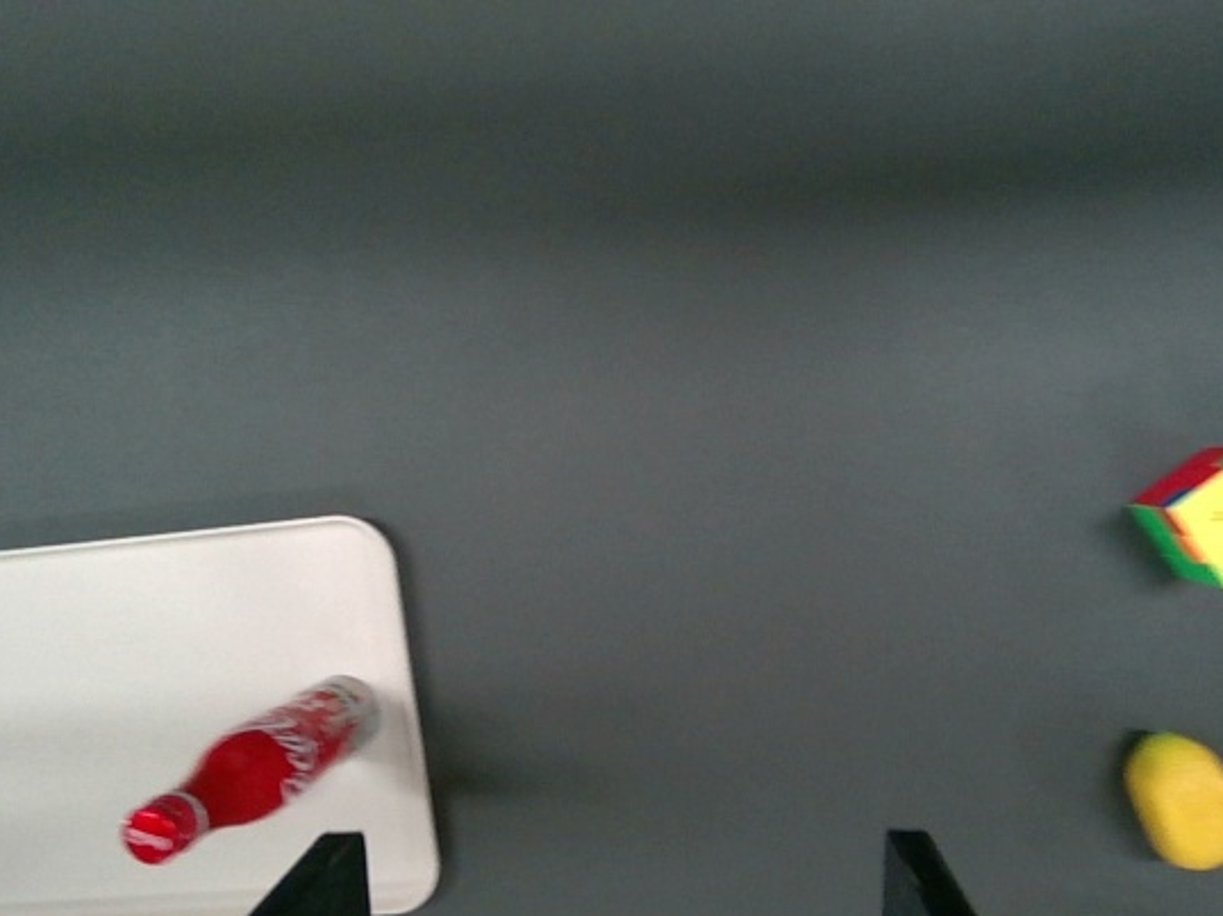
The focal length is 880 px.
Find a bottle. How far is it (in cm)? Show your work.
Position in the image: (264, 762)
Endpoints: (226, 735), (275, 808)
Apparent size = √((275 - 226)² + (808 - 735)²) = 88 px
True size ≈ 4.5 cm
Depth = focal length × true size / apparent size = 880 × 4.5 / 88 = 45.0 cm
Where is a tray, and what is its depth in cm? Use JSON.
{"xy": [94, 664], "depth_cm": 56.3}
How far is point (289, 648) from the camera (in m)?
0.554
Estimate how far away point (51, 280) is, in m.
0.541
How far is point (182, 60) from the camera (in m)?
0.523
